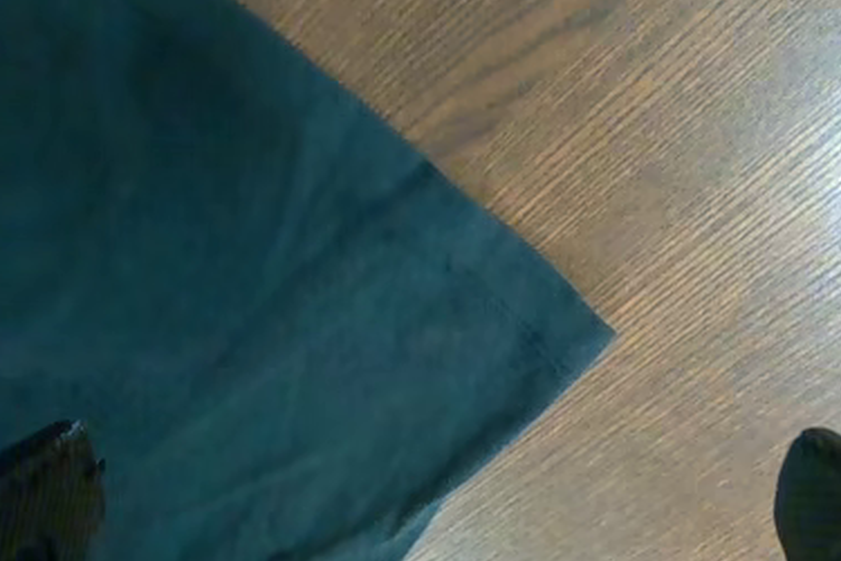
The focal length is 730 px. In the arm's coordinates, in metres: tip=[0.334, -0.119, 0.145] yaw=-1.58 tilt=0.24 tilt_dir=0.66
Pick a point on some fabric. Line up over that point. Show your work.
Fabric: pixel (84, 221)
Going straight down, the gripper lands at: (511, 190)
Error right in the image ≈ -0.159 m
Error up in the image ≈ -0.019 m
Image right, in the arm's axes = (cos(yaw), sin(yaw)) = (cos(-1.58), sin(-1.58)) = (-0.009, -1.000)
Image up, in the arm's axes = (-sin(yaw), cos(yaw)) = (1.000, -0.009)
Move = error right · image right + error up · image up = -0.159 · (-0.009, -1.000) + (-0.019) · (1.000, -0.009) = (-0.018, 0.159) m
New position = tip + move = (0.334, -0.119) + (-0.018, 0.159) = (0.316, 0.040) m
Length of the move = √((-0.018)² + 0.159²) = 0.160 m
Lined up to begin with (within 0.02 m)? 0.160 ≥ 0.02, so no
